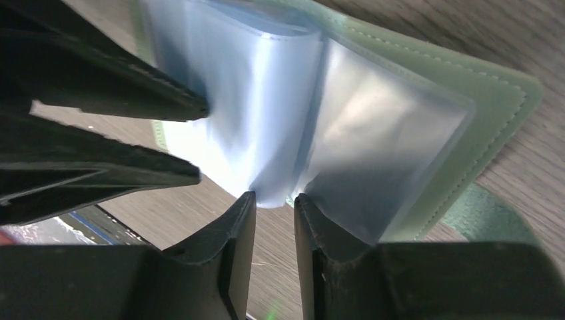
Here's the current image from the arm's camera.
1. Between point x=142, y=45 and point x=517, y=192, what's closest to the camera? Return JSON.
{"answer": "point x=517, y=192"}
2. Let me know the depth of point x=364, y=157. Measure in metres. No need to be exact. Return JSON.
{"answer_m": 0.11}
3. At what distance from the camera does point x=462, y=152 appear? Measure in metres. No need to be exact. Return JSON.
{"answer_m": 0.11}
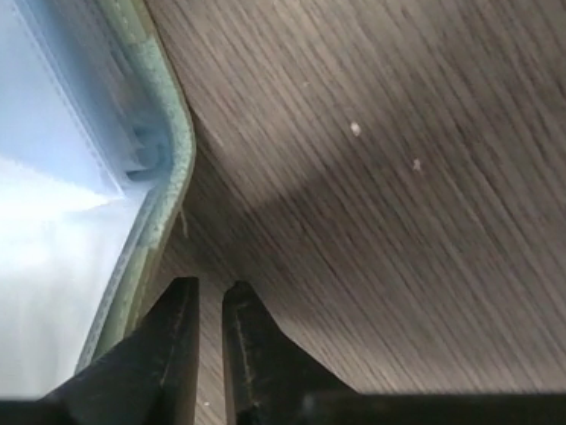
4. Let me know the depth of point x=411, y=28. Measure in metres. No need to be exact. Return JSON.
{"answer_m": 0.10}
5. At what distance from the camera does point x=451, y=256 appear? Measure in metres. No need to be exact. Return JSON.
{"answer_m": 0.12}
